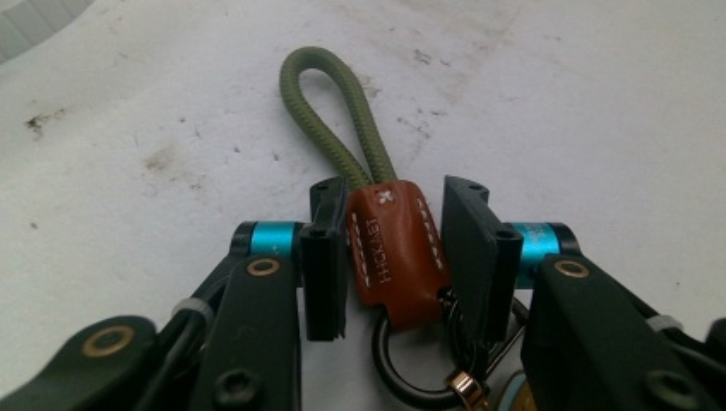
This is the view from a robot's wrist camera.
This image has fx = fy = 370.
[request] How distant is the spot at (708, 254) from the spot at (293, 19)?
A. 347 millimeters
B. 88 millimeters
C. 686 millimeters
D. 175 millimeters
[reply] D.
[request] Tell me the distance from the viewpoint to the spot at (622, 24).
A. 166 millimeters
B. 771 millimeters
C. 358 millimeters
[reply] A.
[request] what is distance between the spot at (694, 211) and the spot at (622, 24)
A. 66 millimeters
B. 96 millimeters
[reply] B.
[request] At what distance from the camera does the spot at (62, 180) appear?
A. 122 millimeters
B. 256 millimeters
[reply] A.
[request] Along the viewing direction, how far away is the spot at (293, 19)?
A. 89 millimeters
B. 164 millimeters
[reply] B.
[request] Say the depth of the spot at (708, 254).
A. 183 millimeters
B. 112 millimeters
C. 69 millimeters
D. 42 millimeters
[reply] B.
